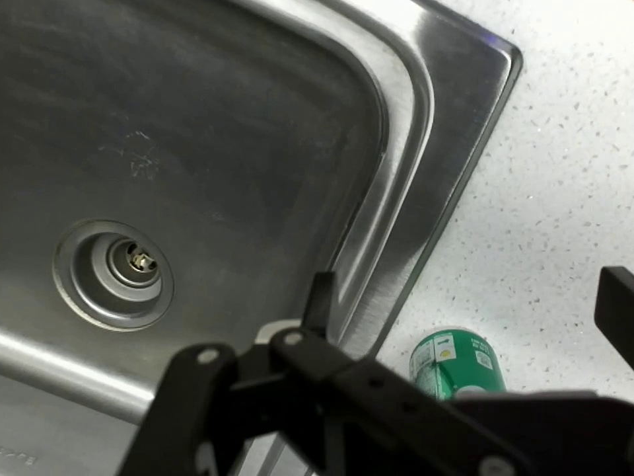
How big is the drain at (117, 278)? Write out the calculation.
True size ≈ 11.1 cm
Endpoints: (61, 241), (165, 310)
Apparent size = √((165 − 61)² + (310 − 241)²) = 125 px
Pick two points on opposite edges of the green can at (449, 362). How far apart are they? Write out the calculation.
True size ≈ 5.6 cm
Endpoints: (409, 369), (496, 356)
Apparent size = √((496 − 409)² + (369 − 356)²) = 88 px
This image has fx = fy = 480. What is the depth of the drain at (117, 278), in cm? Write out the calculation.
Distance = focal length × true size / apparent size = 480 × 11.1 / 125 = 42.6 cm
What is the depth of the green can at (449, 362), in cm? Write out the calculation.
Distance = focal length × true size / apparent size = 480 × 5.6 / 88 = 30.5 cm
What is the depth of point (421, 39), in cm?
25.6
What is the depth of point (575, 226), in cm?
29.7
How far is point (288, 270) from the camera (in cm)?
43.3
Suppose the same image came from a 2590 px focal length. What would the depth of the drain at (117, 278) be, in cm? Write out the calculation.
Distance = focal length × true size / apparent size = 2590 × 11.1 / 125 = 230.0 cm
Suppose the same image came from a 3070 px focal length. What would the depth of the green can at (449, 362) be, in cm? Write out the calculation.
Distance = focal length × true size / apparent size = 3070 × 5.6 / 88 = 195.4 cm
